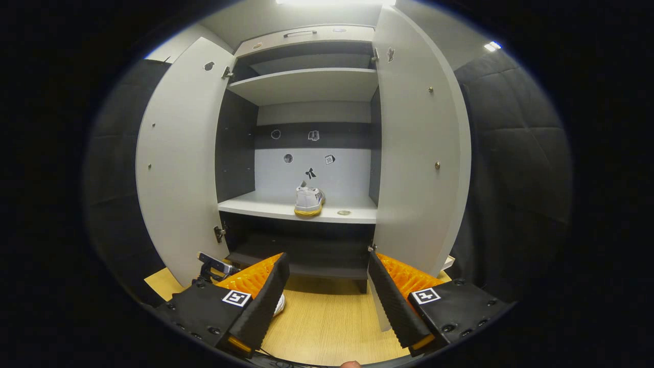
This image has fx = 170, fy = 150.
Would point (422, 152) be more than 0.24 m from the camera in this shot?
nope
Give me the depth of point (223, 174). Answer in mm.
428 mm
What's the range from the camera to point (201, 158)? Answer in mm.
320 mm
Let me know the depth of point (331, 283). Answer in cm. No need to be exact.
54 cm
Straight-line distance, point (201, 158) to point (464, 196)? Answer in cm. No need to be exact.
50 cm
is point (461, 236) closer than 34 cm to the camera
nope
